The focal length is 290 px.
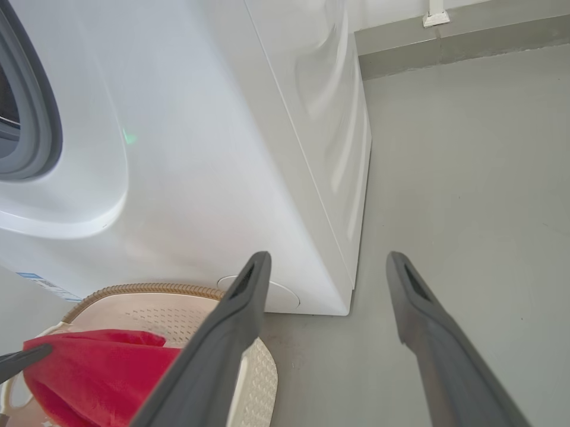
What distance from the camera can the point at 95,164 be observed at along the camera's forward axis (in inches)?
11.58

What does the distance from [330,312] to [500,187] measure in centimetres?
37.3

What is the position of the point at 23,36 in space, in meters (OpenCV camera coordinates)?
(-0.176, -0.119, 0.214)

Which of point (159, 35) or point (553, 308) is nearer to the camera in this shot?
point (159, 35)

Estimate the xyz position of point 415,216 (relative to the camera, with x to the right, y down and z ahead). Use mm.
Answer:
(231, 4, 497)

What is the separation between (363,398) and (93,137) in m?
0.40

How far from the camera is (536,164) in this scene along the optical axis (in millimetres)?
476

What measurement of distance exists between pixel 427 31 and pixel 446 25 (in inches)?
2.13

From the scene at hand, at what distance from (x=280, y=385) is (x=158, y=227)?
26.1 cm

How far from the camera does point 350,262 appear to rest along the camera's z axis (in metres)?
0.41

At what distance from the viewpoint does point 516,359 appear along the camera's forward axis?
297 mm

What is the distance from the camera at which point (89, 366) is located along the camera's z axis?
0.31 metres

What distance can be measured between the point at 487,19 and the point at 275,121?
3.058 feet

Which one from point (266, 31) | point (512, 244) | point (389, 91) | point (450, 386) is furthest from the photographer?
point (389, 91)

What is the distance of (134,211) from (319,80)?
23.6cm

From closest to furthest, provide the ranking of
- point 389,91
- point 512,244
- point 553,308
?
point 553,308 → point 512,244 → point 389,91

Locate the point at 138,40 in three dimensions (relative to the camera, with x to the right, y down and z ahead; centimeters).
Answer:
(-8.0, -9.4, 17.4)

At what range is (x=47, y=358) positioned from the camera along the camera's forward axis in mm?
306

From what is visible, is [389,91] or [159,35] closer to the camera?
[159,35]

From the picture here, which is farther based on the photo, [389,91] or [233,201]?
[389,91]

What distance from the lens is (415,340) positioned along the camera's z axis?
7.4cm

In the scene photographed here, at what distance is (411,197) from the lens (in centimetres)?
53.1

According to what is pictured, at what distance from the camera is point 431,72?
82.8 centimetres
